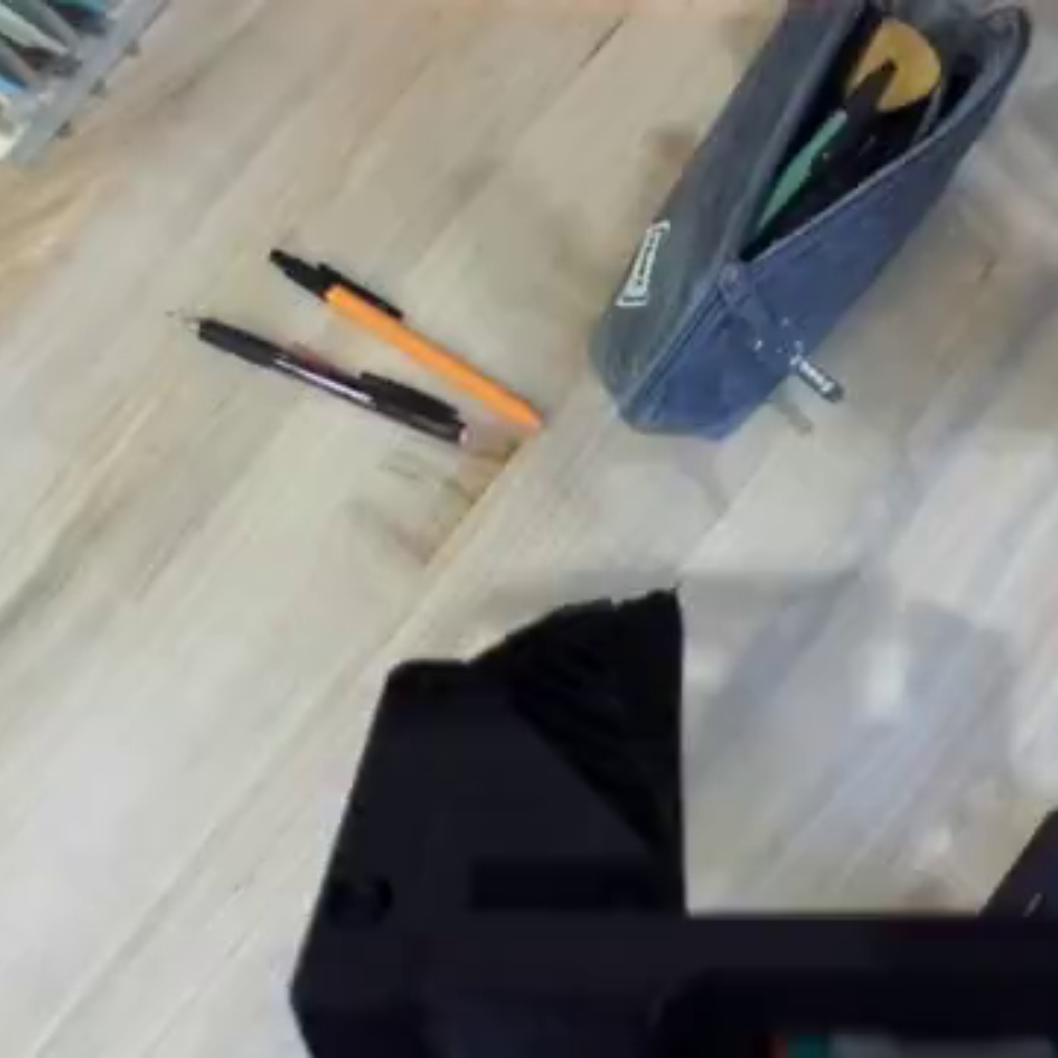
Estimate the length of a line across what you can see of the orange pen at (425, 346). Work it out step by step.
Real size: about 14.5 cm
Edges: (273, 251), (542, 420)
Size in the image = sqrt((542 - 273)^2 + (420 - 251)^2) = 318 px
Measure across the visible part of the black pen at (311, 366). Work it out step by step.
Real size: about 13.4 cm
Edges: (190, 317), (465, 430)
Size in the image = sqrt((465 - 190)^2 + (430 - 317)^2) = 297 px
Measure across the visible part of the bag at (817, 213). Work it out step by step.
Real size: about 8.9 cm
Edges: (701, 150), (892, 254)
Size in the image = sqrt((892 - 701)^2 + (254 - 150)^2) = 217 px
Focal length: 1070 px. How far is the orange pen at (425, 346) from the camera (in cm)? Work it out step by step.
Depth = focal length * real size / size in the image = 1070 * 14.5 / 318 = 48.8 cm
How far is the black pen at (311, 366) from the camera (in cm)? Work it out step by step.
Depth = focal length * real size / size in the image = 1070 * 13.4 / 297 = 48.3 cm
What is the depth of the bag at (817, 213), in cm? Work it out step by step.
Depth = focal length * real size / size in the image = 1070 * 8.9 / 217 = 43.9 cm
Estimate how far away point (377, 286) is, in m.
0.49
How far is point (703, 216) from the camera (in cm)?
41.0
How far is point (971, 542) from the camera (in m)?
0.48
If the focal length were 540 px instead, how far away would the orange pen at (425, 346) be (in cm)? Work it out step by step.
Depth = focal length * real size / size in the image = 540 * 14.5 / 318 = 24.6 cm
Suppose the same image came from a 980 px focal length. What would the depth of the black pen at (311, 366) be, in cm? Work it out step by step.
Depth = focal length * real size / size in the image = 980 * 13.4 / 297 = 44.2 cm
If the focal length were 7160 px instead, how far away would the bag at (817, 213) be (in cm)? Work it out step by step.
Depth = focal length * real size / size in the image = 7160 * 8.9 / 217 = 293.7 cm
